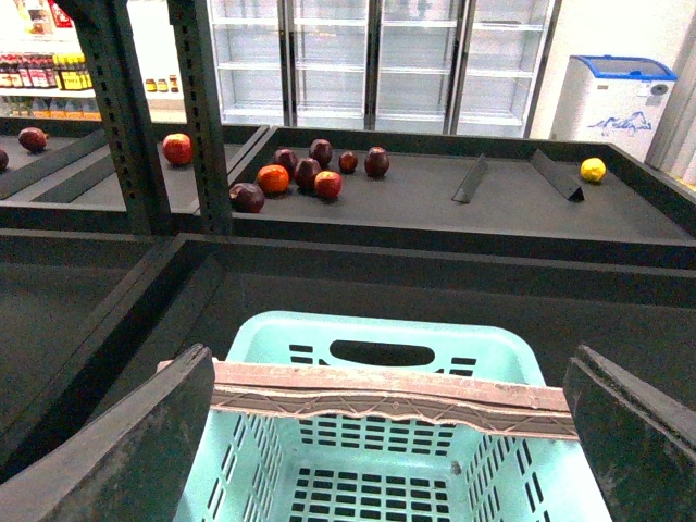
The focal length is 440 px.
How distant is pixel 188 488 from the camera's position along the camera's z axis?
0.303m

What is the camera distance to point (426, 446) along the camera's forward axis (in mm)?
499

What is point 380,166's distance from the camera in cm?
133.3

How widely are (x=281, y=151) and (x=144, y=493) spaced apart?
1.302 metres

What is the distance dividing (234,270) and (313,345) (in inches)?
17.18

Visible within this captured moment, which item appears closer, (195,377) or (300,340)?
(195,377)

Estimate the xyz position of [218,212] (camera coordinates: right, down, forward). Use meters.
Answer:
(-0.247, -0.103, 0.827)

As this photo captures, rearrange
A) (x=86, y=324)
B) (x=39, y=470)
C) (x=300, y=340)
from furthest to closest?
(x=86, y=324), (x=300, y=340), (x=39, y=470)

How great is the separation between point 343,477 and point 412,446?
0.289 ft

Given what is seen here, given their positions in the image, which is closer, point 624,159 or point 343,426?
point 343,426

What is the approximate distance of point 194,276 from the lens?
0.780 m

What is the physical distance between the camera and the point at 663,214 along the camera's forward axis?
1.138 meters

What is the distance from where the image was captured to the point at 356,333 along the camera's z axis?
0.444 metres

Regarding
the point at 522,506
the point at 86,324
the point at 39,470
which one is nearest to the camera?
the point at 39,470

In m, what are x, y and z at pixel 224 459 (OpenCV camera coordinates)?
(-0.101, 0.159, 0.356)

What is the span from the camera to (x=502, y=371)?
1.400ft

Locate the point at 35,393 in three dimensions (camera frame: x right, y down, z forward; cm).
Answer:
(-37.3, 15.1, 51.3)

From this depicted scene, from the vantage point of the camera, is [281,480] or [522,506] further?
[281,480]

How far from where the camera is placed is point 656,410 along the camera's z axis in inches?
2.93

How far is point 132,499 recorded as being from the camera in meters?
0.070

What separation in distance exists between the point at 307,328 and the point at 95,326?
0.356m

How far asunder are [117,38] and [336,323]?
2.009 feet

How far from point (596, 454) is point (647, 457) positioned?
15mm
